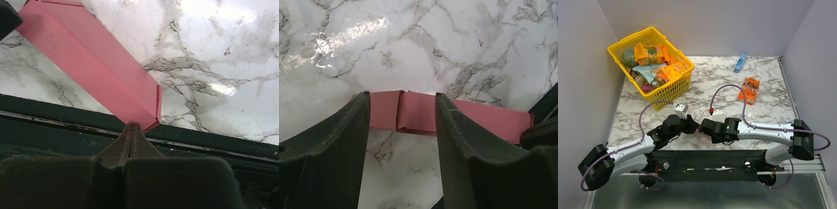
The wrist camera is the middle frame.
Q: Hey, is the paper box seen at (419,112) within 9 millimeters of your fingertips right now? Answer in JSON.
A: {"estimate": false}
